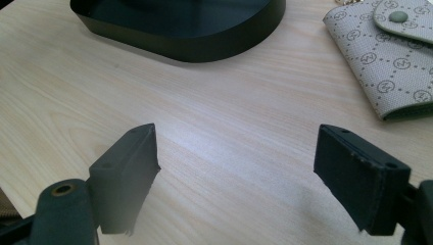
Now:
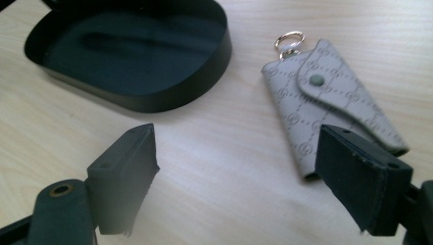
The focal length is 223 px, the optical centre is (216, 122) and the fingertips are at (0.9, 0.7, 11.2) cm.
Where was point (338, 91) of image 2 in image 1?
[426, 26]
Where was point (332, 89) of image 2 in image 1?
[418, 25]
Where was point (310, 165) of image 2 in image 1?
[394, 102]
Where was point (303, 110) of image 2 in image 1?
[381, 49]
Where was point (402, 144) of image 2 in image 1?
out of view
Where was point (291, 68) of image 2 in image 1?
[363, 11]
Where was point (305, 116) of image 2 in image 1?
[384, 55]
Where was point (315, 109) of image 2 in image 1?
[395, 47]
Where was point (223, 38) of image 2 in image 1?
out of view
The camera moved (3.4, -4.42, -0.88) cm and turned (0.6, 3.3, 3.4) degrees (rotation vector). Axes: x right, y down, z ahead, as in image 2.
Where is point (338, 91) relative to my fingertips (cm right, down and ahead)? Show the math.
In image 1: (426, 26)
Lens distortion: small
Corrected for the turn = (426, 26) rotated by (-0.6, -3.3, -3.4) degrees = (397, 22)
Disparity in y = 22 − 91 = -69 px
Pixels from centre = 22 − 122 = -100 px
Depth = (focal length × move down − pixels from centre × move ahead) ÷ disparity = (223 × (-4.42) − (-100) × (-0.88)) ÷ (-69) = (-985.66 − 88) ÷ (-69) = -1073.66 ÷ (-69) = 15.6 cm
Right of the camera = (x − centre x) × depth ÷ focal length = (338 − 216) × 15.6 ÷ 223 = 8.5 cm
Down from the camera = (y − centre y) × depth ÷ focal length = (91 − 122) × 15.6 ÷ 223 = -2.2 cm
From the fingertips = (right, down, depth) − fingertips = (8.5, -2.2, 15.6) − (0.9, 0.7, 11.2) = (7.6, -2.9, 4.4) cm
Would the fingertips close on that exact spot? no
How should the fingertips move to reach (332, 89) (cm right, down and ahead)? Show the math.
In image 1: (418, 25)
Lens distortion: small
Corrected for the turn = (418, 25) rotated by (-0.6, -3.3, -3.4) degrees = (389, 21)
Disparity in y = 21 − 89 = -68 px
Pixels from centre = 21 − 122 = -101 px
Depth = (focal length × move down − pixels from centre × move ahead) ÷ disparity = (223 × (-4.42) − (-101) × (-0.88)) ÷ (-68) = (-985.66 − 88.88) ÷ (-68) = -1074.54 ÷ (-68) = 15.8 cm
Right of the camera = (x − centre x) × depth ÷ focal length = (332 − 216) × 15.8 ÷ 223 = 8.2 cm
Down from the camera = (y − centre y) × depth ÷ focal length = (89 − 122) × 15.8 ÷ 223 = -2.3 cm
From the fingertips = (right, down, depth) − fingertips = (8.2, -2.3, 15.8) − (0.9, 0.7, 11.2) = (7.3, -3.0, 4.6) cm
Would the fingertips close on that exact spot? no
